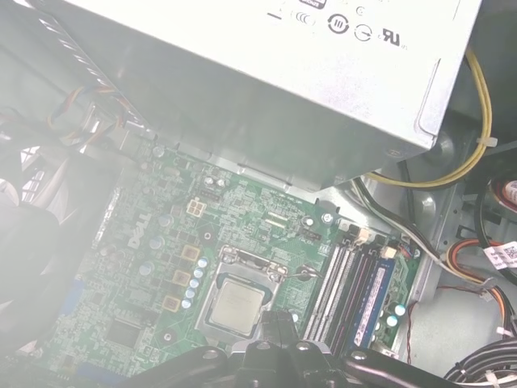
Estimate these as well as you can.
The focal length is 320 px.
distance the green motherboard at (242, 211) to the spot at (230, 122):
9.6 cm
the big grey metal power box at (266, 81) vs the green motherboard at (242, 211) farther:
the green motherboard
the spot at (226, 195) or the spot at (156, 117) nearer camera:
the spot at (156, 117)
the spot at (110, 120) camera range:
19.6 cm
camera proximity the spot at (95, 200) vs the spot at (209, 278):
the spot at (95, 200)
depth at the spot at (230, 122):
15.1 cm
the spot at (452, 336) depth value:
25.3 cm
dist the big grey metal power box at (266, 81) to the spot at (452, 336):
26.3 cm
